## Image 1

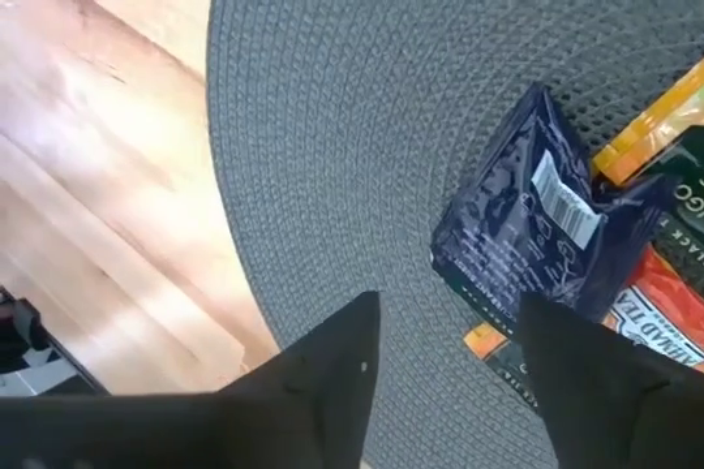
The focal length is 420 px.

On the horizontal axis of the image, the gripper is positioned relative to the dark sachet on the left.
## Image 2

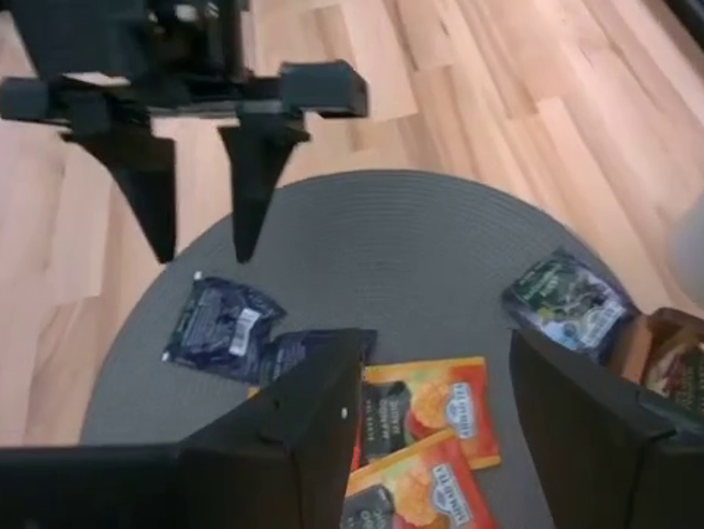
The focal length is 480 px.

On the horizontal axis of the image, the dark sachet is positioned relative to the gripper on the left.
